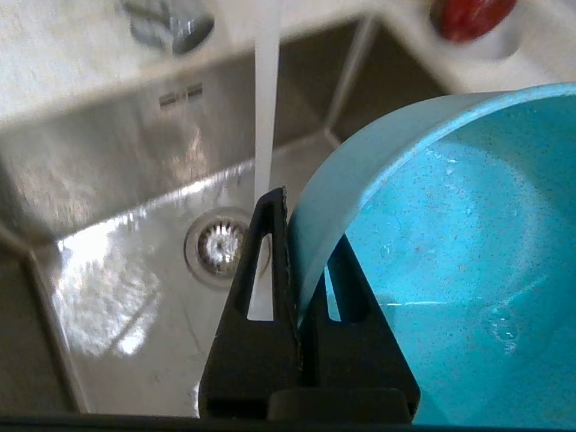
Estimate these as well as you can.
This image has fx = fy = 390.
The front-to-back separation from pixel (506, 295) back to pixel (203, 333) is 31.6 centimeters.
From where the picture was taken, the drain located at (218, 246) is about 53.1 centimeters away.
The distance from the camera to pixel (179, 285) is 49.7 centimeters.
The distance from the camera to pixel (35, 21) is 38.8 centimeters.
